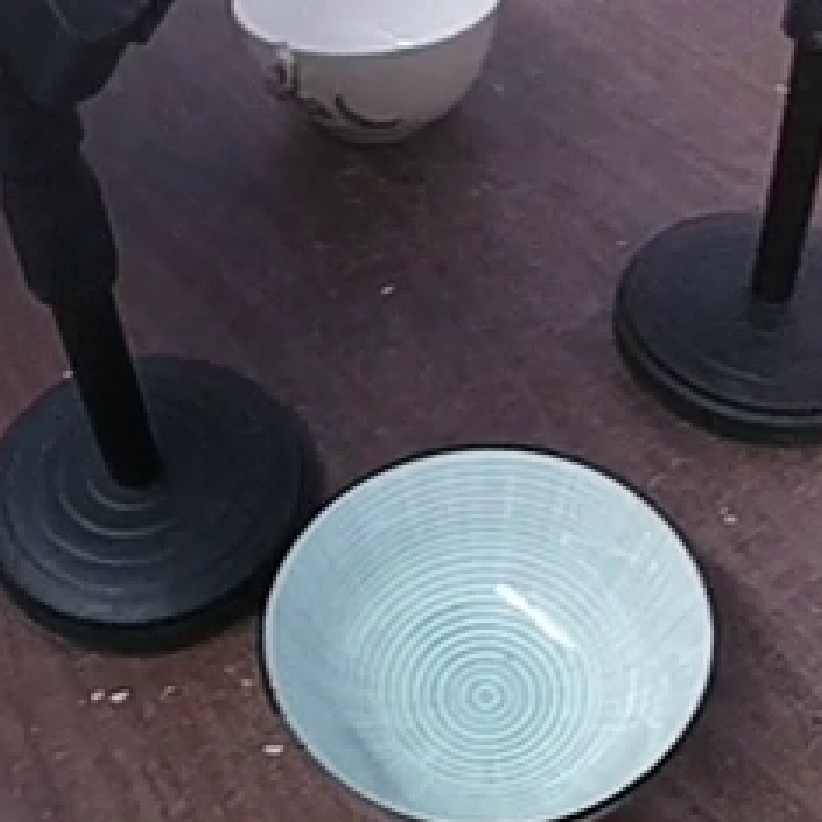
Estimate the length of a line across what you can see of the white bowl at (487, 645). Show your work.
Actual size ~ 10.6 cm
Edge pixels: (345, 784), (634, 495)
Size in pixels = sqrt((634 - 345)**2 + (784 - 495)**2) = 409 px
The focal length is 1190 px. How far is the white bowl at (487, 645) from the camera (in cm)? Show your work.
Depth = focal length * actual size / size in pixels = 1190 * 10.6 / 409 = 30.8 cm
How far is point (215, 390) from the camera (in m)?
0.40
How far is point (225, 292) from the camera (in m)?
0.46
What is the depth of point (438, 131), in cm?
52.8
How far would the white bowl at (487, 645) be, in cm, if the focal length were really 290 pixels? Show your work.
Depth = focal length * actual size / size in pixels = 290 * 10.6 / 409 = 7.5 cm
